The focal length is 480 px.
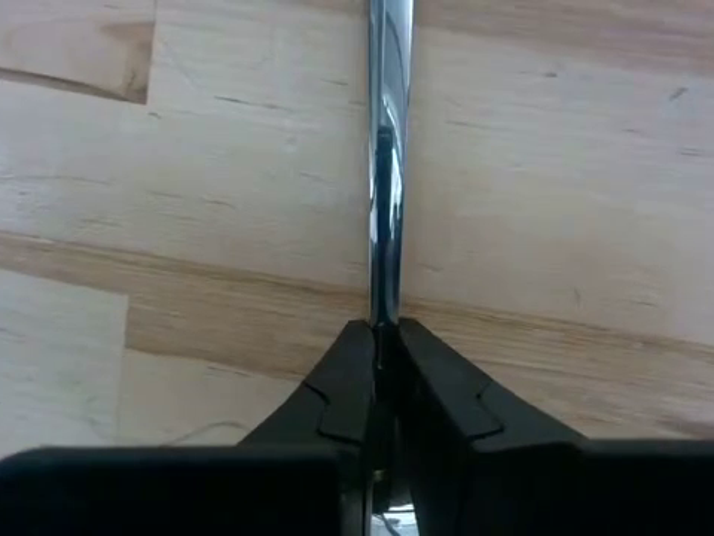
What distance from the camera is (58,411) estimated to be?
0.12 meters

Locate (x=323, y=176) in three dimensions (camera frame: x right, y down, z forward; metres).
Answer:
(-0.008, -0.021, 0.109)

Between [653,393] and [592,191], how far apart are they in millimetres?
50

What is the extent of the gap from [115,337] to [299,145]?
0.217 feet

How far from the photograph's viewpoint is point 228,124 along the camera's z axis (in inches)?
4.27

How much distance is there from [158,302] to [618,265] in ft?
0.35

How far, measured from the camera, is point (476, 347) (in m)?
0.11

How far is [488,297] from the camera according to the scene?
4.41 inches

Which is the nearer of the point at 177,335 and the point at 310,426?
the point at 310,426

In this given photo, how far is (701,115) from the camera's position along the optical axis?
102 millimetres

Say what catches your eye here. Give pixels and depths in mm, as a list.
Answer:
- spoon (380,157): 107 mm

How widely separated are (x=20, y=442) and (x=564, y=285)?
5.68 inches

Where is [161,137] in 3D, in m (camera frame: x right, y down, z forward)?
(-0.045, -0.030, 0.110)

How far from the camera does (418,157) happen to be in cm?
10.7

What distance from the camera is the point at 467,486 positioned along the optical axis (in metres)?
0.06

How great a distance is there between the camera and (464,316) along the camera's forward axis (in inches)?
4.45
